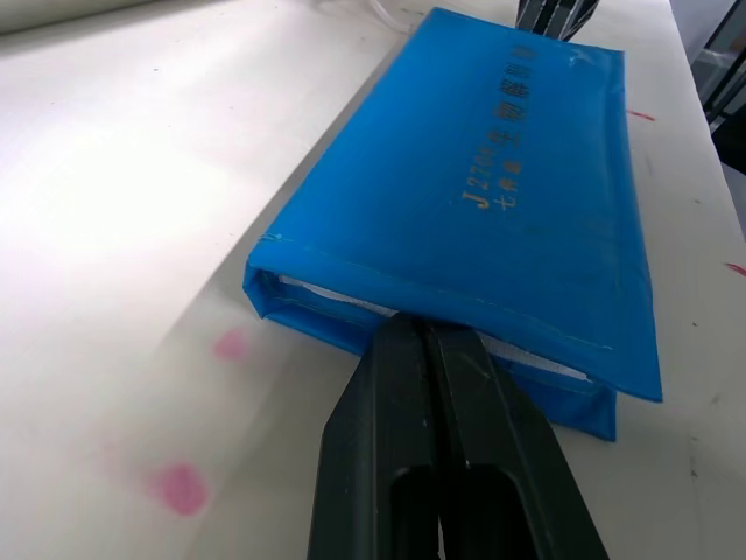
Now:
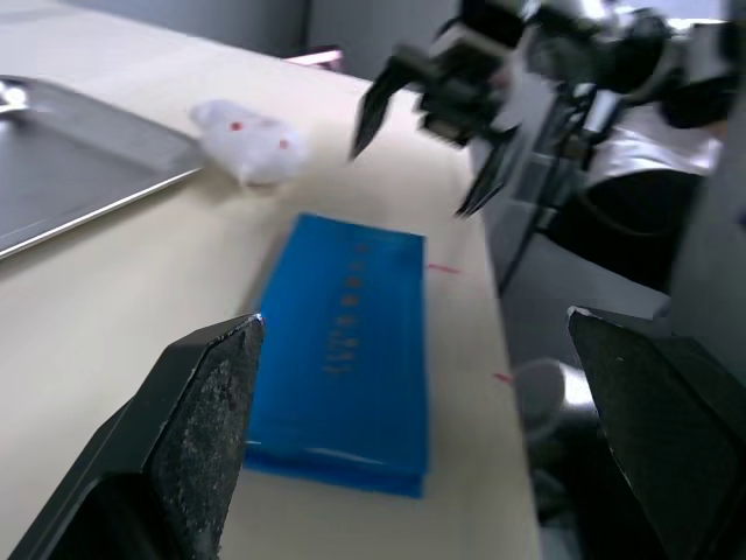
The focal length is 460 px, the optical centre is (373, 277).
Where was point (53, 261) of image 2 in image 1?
[83, 38]
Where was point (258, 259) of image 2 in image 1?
[357, 66]
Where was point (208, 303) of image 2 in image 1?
[280, 108]
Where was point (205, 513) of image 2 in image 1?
on the gripper
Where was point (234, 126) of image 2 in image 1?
out of view
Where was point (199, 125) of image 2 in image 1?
out of view
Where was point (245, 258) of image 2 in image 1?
[339, 62]
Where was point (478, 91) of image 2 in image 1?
out of view
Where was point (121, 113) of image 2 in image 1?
out of view
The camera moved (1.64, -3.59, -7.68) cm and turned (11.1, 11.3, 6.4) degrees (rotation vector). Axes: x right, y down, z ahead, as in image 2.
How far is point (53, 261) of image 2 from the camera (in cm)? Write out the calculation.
Match in image 1: (83, 38)
Lens distortion: small
Without the rotation = (83, 38) rotated by (-11.1, -11.3, -6.4) degrees = (-57, 154)
Parallax in x = -57 − 53 = -110 px
Pixels from centre = -57 − 373 = -430 px
Depth = (focal length × move right − pixels from centre × move ahead) ÷ parallax = (460 × 1.64 − (-430) × (-7.68)) ÷ (-110) = (754.4 − 3302.4) ÷ (-110) = -2548 ÷ (-110) = 23.2 cm
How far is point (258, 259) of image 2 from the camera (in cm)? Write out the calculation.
Match in image 1: (357, 66)
Lens distortion: small
Without the rotation = (357, 66) rotated by (-11.1, -11.3, -6.4) degrees = (250, 170)
Parallax in y = 170 − 259 = -89 px
Pixels from centre = 170 − 277 = -107 px
Depth = (focal length × move down − pixels from centre × move ahead) ÷ parallax = (460 × (-3.59) − (-107) × (-7.68)) ÷ (-89) = (-1651.4 − 821.76) ÷ (-89) = -2473.16 ÷ (-89) = 27.8 cm
